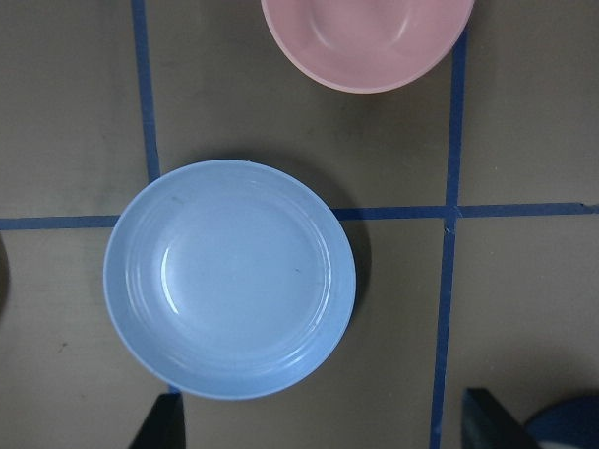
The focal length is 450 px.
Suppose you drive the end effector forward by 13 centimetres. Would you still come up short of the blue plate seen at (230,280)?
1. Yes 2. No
1. Yes
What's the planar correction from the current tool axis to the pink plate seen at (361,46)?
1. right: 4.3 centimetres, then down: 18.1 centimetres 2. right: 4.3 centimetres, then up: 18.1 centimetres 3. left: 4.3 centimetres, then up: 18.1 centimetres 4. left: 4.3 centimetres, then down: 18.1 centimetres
2. right: 4.3 centimetres, then up: 18.1 centimetres
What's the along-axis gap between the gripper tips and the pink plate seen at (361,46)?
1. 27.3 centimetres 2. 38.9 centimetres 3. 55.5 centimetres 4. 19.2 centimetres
4. 19.2 centimetres
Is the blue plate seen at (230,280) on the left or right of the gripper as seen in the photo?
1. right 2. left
2. left
